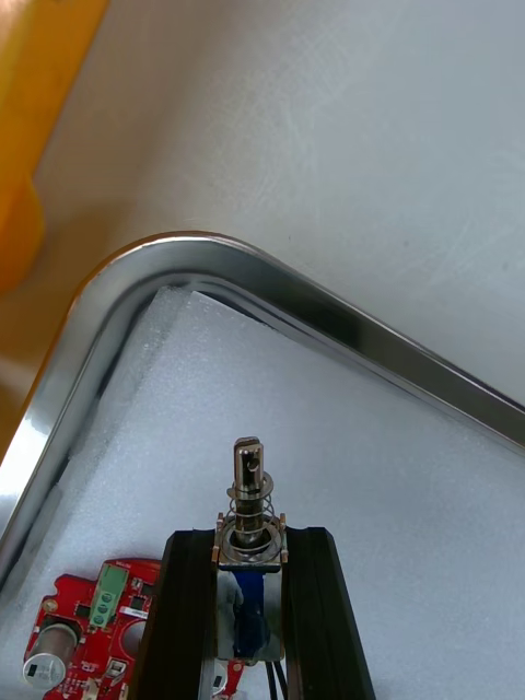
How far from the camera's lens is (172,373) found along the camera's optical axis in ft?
0.512

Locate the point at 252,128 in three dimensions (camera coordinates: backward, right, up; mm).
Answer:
(-137, 0, 68)

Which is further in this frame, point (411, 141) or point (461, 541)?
point (461, 541)

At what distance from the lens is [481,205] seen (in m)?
0.147

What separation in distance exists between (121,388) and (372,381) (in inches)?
3.64

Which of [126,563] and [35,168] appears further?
[126,563]

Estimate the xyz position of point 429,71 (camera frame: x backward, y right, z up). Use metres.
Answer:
(-0.134, 0.056, 0.085)

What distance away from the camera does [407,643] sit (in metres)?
0.198

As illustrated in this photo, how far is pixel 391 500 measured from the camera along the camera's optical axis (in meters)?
0.176

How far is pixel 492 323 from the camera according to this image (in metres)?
0.159

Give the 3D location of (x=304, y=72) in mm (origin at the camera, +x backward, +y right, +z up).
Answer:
(-133, 16, 83)

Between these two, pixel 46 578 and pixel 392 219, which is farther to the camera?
pixel 46 578

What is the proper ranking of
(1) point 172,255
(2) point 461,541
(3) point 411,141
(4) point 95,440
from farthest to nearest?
(2) point 461,541
(4) point 95,440
(3) point 411,141
(1) point 172,255

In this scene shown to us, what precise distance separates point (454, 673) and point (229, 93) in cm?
26.9

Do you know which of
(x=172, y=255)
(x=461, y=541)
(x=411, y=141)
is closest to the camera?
(x=172, y=255)

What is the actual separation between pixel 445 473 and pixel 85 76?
19.2cm

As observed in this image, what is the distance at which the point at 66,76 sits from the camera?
126mm

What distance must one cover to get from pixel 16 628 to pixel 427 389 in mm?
199

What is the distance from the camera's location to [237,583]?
0.298 feet

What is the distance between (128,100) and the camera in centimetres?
13.3

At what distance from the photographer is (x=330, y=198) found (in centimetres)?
14.4

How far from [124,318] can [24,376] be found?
0.054 meters

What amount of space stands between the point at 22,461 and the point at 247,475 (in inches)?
3.33
